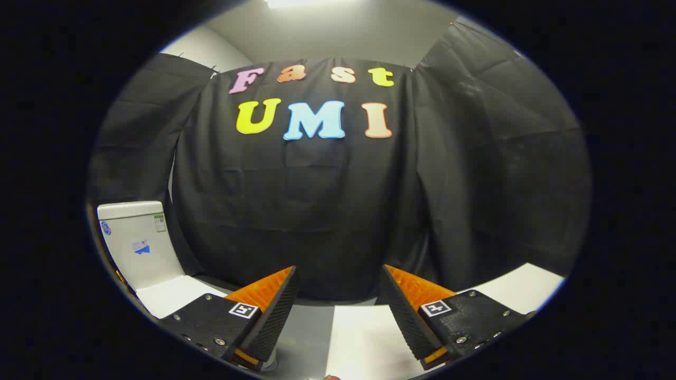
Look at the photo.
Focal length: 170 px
- the surface at x=283, y=264 observed depth: 831 mm
- distance from camera to the surface at x=215, y=253: 805 mm
- camera-to-surface at x=309, y=134 distance: 882 mm
- the surface at x=309, y=134–the surface at x=283, y=264 distance: 827 mm
- the surface at x=237, y=126 distance to camera: 870 mm
- camera depth of the surface at x=259, y=141: 869 mm
- the surface at x=216, y=197 camera depth: 825 mm
